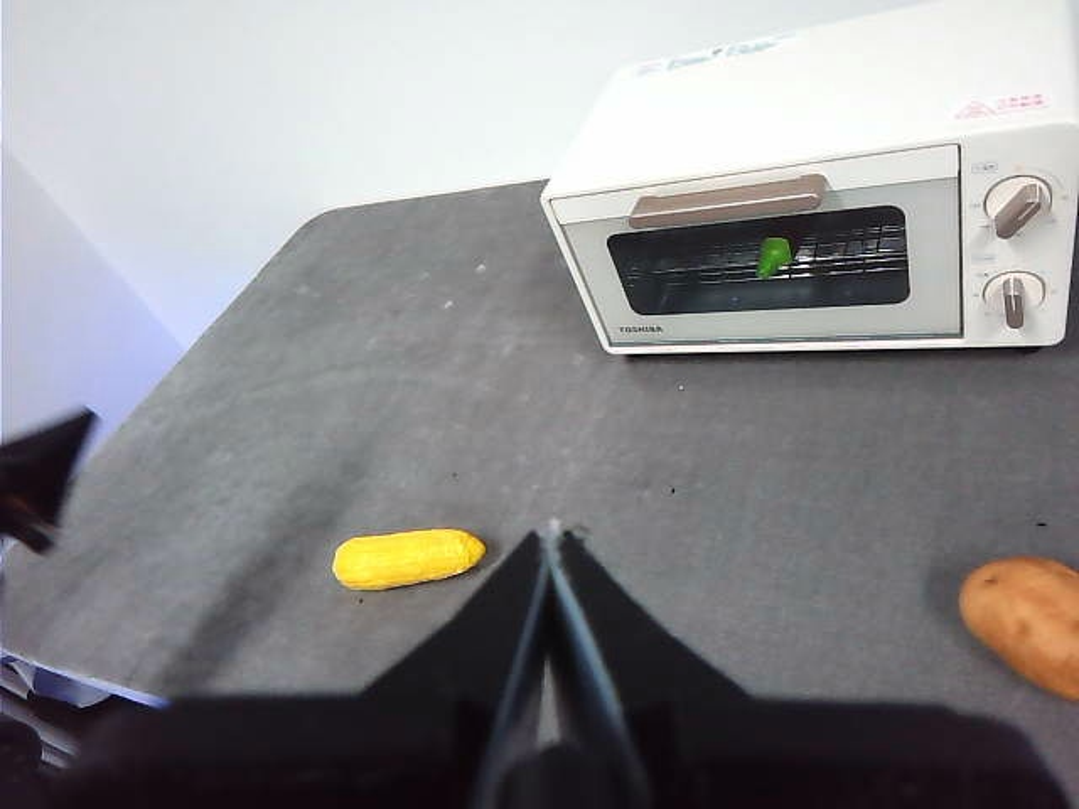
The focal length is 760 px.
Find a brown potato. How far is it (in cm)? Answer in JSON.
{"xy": [1027, 626], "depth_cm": 40.6}
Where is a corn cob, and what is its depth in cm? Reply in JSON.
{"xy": [407, 558], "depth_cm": 61.1}
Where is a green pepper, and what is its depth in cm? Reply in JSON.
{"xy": [774, 257], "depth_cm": 58.3}
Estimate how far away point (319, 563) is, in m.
0.690
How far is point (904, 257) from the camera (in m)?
0.539
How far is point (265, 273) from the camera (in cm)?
115.4
